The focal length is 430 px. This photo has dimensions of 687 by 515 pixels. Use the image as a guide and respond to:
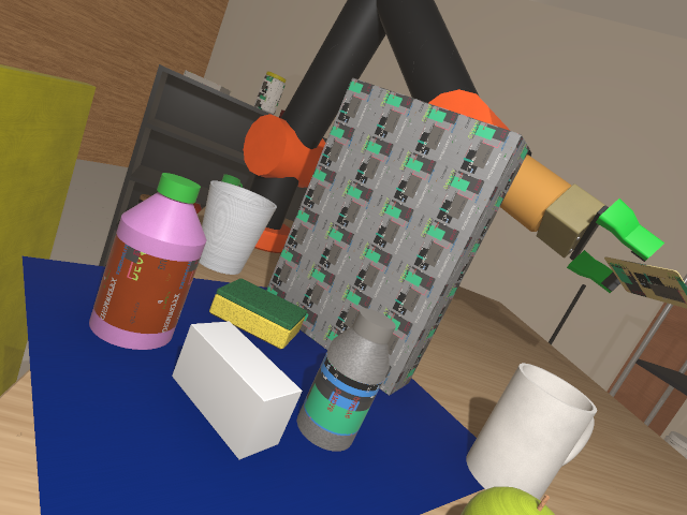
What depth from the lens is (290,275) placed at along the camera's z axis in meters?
0.510

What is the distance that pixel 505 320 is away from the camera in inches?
39.84

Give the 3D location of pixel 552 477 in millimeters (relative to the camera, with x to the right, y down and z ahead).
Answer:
(172, 182, 355)

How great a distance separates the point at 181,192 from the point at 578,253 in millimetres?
440

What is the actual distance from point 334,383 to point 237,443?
0.077 m

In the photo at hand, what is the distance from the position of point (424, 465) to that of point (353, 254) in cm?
21.4

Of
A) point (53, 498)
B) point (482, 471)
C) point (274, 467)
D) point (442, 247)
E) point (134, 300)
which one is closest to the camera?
point (53, 498)

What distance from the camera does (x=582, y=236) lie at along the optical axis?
0.470 metres

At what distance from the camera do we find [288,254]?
0.512 metres

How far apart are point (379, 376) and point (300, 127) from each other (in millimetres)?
492

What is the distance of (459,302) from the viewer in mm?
995

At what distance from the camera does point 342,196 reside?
1.555ft

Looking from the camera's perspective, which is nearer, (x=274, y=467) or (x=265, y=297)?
(x=274, y=467)

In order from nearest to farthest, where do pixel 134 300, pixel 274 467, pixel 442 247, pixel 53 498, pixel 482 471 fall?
pixel 53 498, pixel 274 467, pixel 134 300, pixel 482 471, pixel 442 247

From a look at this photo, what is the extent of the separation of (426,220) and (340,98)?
0.355 meters

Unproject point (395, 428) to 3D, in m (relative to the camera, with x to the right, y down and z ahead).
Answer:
(0.047, 0.156, 0.392)

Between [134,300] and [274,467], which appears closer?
[274,467]

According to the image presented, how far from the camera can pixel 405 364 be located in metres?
0.435

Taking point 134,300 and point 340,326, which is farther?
point 340,326

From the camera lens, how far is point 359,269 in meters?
0.463

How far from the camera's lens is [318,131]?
70.9cm

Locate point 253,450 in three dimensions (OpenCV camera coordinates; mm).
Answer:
(-60, 129, 289)

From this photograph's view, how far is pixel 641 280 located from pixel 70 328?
53.6cm
